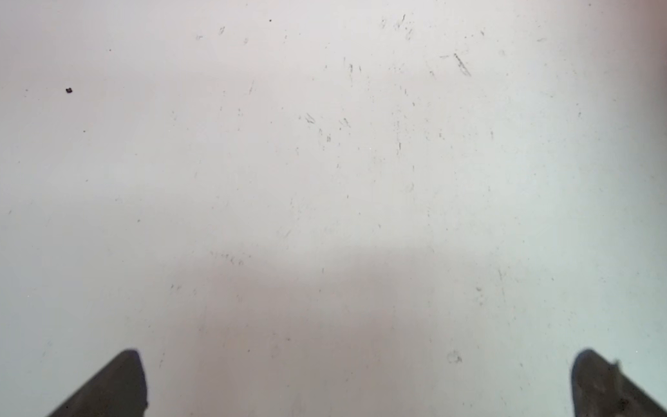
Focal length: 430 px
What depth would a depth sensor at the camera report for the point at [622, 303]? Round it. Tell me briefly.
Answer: Depth: 16 cm.
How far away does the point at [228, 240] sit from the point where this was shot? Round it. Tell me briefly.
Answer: Estimated at 19 cm.
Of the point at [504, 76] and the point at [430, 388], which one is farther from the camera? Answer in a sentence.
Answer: The point at [504, 76] is more distant.
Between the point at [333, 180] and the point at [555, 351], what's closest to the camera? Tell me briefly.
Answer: The point at [555, 351].
